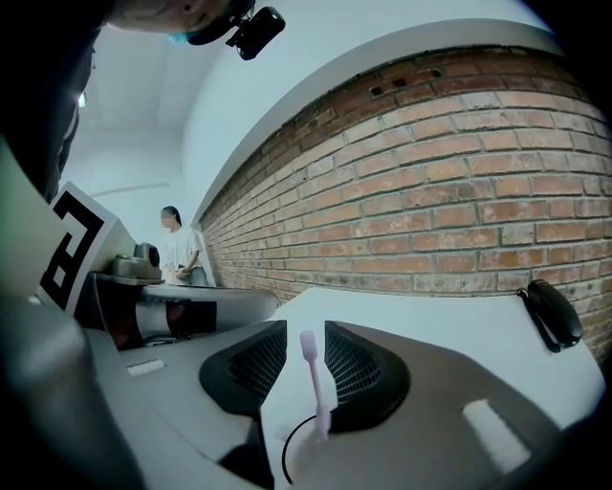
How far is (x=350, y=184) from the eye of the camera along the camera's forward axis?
0.402 m

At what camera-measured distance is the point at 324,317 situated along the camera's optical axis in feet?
1.266

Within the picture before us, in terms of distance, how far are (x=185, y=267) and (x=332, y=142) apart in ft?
4.976

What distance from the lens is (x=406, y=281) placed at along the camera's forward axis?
0.353m

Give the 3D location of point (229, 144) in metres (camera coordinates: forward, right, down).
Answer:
(0.564, -0.375, -0.503)

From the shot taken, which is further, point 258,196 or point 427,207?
point 258,196

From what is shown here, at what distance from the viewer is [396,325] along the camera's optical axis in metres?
0.279

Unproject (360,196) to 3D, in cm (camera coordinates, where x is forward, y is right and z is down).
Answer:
(39.1, 15.9, -15.1)

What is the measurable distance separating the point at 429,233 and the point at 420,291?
16.0cm

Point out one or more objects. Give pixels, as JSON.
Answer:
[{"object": "cup", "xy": [292, 455]}, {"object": "pink toothbrush", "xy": [314, 383]}]

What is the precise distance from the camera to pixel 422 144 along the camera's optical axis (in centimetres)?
25.1

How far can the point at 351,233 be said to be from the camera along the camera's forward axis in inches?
17.23

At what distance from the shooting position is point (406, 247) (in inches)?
13.36

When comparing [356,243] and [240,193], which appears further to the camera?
[240,193]

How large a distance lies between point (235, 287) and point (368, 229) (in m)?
1.282

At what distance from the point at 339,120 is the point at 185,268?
155.9 centimetres

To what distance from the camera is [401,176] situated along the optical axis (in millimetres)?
308

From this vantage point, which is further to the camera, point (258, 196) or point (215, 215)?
point (215, 215)
